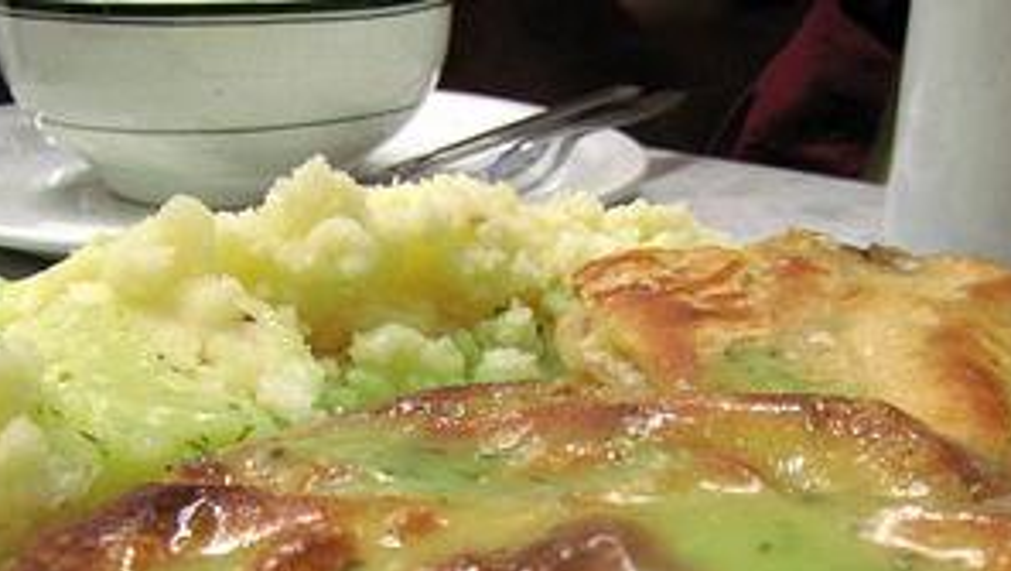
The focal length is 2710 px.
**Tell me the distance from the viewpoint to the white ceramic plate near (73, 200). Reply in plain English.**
Maybe 517 millimetres.

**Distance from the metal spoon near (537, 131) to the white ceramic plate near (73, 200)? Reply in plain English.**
I get 97 millimetres.

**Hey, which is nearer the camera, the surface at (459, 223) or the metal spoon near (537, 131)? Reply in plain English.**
I'd say the surface at (459, 223).

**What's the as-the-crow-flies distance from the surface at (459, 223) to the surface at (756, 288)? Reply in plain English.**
About 48 millimetres, straight-line.

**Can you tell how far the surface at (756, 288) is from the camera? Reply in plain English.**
I'd say 385 millimetres.

